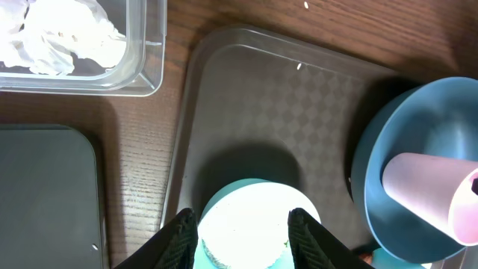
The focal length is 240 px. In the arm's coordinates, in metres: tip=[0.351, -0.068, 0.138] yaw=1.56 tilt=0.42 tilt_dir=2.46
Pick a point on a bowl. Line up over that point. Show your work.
Bowl: at (426, 123)
Spot straight below the gripper: (199, 150)
Offset right in the picture ≈ 0.271 m
Offset up in the picture ≈ 0.023 m
Picture right, in the arm's axes = (cos(yaw), sin(yaw)) = (cos(1.56), sin(1.56)) = (0.011, 1.000)
Picture up, in the arm's axes = (-sin(yaw), cos(yaw)) = (-1.000, 0.011)
Move = offset right · picture right + offset up · picture up = 0.271 · (0.011, 1.000) + 0.023 · (-1.000, 0.011) = (-0.020, 0.271) m
Goal = tip + move = (0.351, -0.068) + (-0.020, 0.271) = (0.331, 0.203) m
Length of the move = √((-0.020)² + 0.271²) = 0.272 m
Lined up to begin with (within 0.02 m)? 0.272 ≥ 0.02, so no
